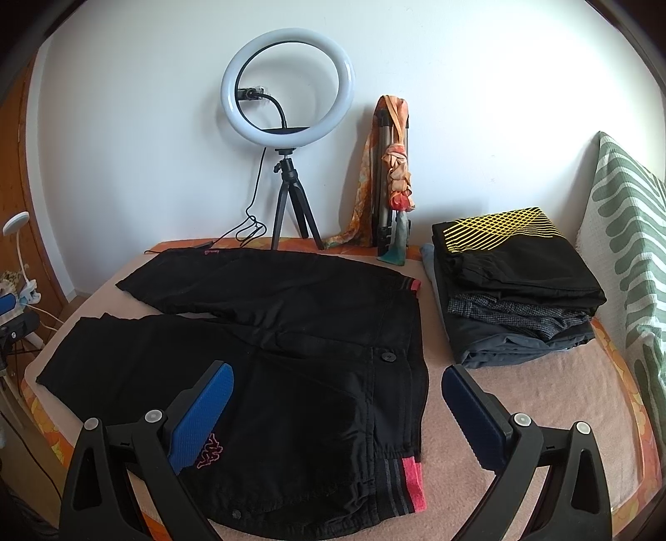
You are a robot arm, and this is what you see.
Is the spot at x=289, y=279 or the spot at x=384, y=462 the nearer one?
The spot at x=384, y=462

What's the length of the vector from the spot at x=369, y=334 to the spot at x=504, y=145 in cm?
49.5 cm

Would you say the spot at x=369, y=334 sits under 35 cm away from the camera? True or false?
True

closest to cam between the spot at x=520, y=238 and the spot at x=504, y=145?
The spot at x=520, y=238

